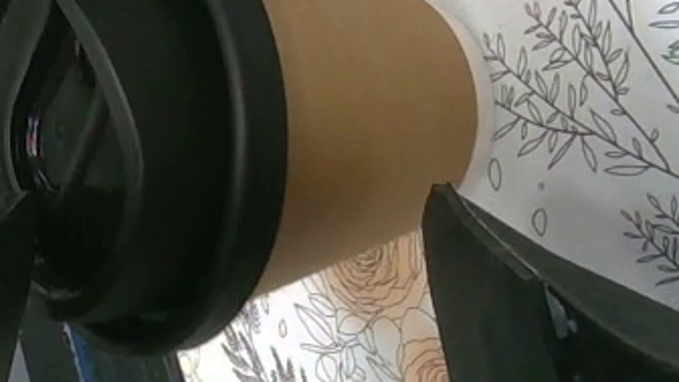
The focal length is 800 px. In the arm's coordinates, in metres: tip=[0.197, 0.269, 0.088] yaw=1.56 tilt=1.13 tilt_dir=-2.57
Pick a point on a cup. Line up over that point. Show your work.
Cup: pixel (368, 100)
Spot straight below the gripper: (229, 209)
Gap right in the image ≈ 0.014 m
Gap up in the image ≈ 0.021 m
Image right, in the arm's axes = (cos(yaw), sin(yaw)) = (cos(1.56), sin(1.56)) = (0.011, 1.000)
Image up, in the arm's axes = (-sin(yaw), cos(yaw)) = (-1.000, 0.011)
Move = gap right · image right + gap up · image up = 0.014 · (0.011, 1.000) + 0.021 · (-1.000, 0.011) = (-0.021, 0.014) m
Goal = tip + move = (0.197, 0.269) + (-0.021, 0.014) = (0.176, 0.283) m
Distance to move = √((-0.021)² + 0.014²) = 0.025 m
Lined up already (within 0.02 m)? 0.025 ≥ 0.02, so no
